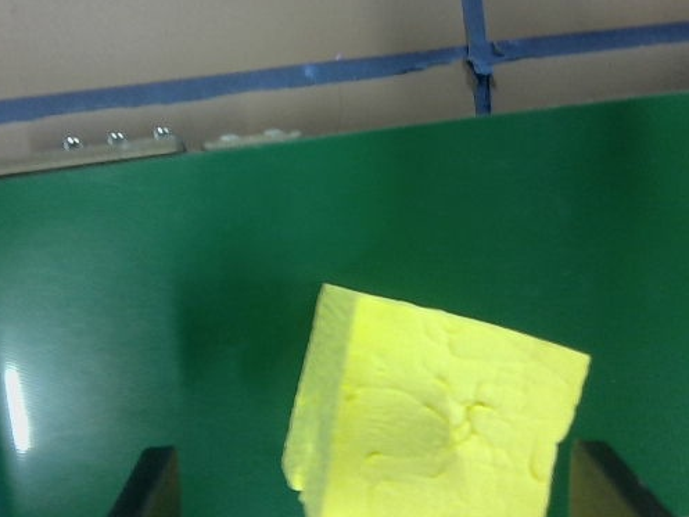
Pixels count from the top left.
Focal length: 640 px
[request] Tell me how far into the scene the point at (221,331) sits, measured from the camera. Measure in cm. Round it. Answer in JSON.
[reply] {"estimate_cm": 20}
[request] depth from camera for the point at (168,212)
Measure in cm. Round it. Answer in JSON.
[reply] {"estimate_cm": 20}
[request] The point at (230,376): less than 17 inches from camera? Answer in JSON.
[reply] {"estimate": true}
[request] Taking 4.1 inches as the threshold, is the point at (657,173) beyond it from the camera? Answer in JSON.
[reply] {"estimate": true}
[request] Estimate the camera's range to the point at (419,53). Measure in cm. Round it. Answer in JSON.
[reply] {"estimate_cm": 28}
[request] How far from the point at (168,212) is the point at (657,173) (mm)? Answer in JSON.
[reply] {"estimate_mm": 170}
